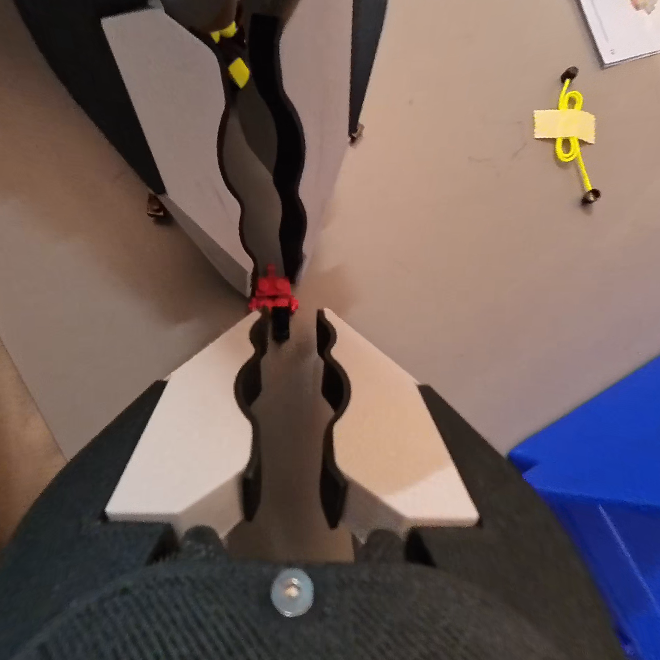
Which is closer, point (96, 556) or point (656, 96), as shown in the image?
point (96, 556)

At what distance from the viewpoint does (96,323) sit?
0.153 meters

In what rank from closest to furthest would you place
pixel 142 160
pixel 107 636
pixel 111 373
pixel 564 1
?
pixel 107 636 < pixel 142 160 < pixel 111 373 < pixel 564 1

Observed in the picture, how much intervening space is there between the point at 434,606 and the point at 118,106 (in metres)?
0.120

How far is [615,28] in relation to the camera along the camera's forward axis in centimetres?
22.2

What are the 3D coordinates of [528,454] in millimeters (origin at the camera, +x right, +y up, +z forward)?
(89, -57, 174)

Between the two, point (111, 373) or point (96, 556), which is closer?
point (96, 556)

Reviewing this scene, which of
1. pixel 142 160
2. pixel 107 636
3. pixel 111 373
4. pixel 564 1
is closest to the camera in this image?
pixel 107 636

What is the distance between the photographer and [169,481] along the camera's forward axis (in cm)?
6.5

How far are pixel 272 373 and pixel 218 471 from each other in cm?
10.0

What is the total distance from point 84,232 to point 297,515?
0.537 ft

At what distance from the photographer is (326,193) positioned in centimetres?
13.8

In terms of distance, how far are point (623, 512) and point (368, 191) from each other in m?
0.207

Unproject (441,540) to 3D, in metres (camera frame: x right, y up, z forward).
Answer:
(0.018, -0.035, 0.061)

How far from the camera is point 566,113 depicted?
0.209m

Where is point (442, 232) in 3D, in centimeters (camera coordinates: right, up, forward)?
(5.5, 4.9, 19.2)

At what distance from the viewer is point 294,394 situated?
16.8 centimetres

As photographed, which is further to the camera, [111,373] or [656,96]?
[656,96]

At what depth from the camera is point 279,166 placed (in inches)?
5.26

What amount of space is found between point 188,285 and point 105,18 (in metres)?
0.101

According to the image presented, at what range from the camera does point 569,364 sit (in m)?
0.198

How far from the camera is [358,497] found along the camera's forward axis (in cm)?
6.9

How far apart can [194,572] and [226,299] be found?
0.430 ft
